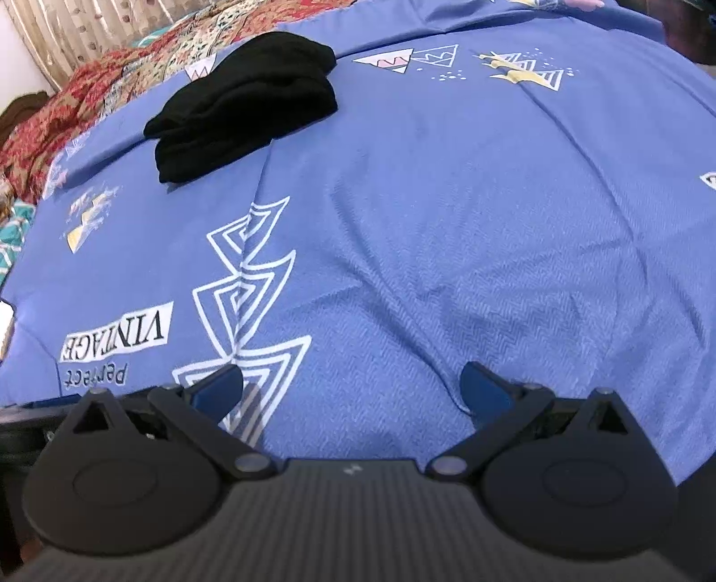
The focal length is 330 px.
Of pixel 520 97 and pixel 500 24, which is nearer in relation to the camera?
pixel 520 97

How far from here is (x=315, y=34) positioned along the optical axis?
17.26 inches

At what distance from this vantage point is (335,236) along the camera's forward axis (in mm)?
200

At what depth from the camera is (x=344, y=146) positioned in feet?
0.853

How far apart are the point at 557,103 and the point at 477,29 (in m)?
0.310

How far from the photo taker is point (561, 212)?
160 millimetres

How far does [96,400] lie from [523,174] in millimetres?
240

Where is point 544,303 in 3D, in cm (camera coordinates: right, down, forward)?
(9.1, 0.8, 13.7)

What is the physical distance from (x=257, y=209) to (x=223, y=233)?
33 mm

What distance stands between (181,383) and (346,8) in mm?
618

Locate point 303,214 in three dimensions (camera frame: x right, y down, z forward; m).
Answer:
(-0.031, -0.050, 0.224)

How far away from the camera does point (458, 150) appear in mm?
216

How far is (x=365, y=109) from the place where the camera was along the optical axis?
291 millimetres

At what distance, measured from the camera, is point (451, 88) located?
0.276 m

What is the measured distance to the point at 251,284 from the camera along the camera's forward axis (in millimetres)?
205

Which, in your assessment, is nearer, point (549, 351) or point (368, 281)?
point (549, 351)

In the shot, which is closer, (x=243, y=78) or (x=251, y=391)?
(x=251, y=391)
